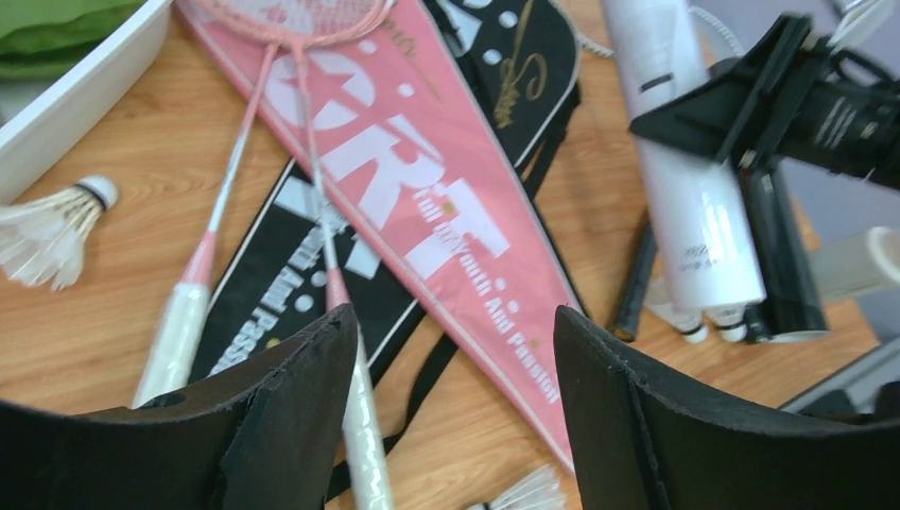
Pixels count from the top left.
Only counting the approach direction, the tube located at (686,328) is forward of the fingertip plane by 17.4 centimeters.
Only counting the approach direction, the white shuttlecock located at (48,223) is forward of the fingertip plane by 12.2 centimeters.
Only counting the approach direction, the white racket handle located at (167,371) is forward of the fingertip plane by 4.6 centimeters.
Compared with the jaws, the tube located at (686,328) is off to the right.
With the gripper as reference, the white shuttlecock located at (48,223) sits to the left.
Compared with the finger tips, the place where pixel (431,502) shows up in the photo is lower.
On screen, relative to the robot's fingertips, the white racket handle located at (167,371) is lower.
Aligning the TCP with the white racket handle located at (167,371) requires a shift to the left.
